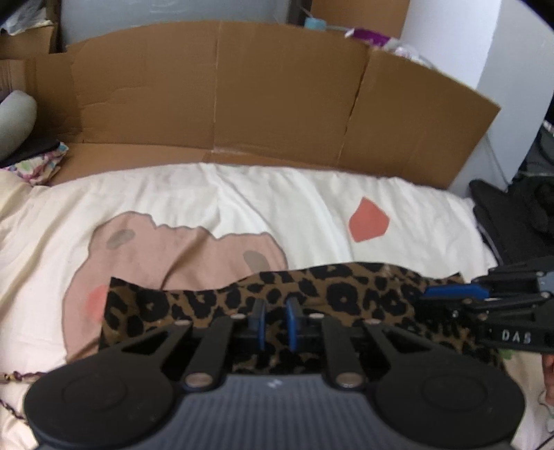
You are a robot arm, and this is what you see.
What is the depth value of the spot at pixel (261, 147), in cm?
The spot at pixel (261, 147) sits about 43.8 cm away.

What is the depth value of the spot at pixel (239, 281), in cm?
The spot at pixel (239, 281) sits about 20.9 cm away.

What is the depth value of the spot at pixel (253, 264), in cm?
The spot at pixel (253, 264) sits about 24.6 cm away.

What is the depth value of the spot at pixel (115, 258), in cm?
The spot at pixel (115, 258) sits about 21.9 cm away.

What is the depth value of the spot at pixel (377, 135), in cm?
The spot at pixel (377, 135) sits about 35.9 cm away.

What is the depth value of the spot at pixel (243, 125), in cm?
The spot at pixel (243, 125) sits about 41.4 cm away.

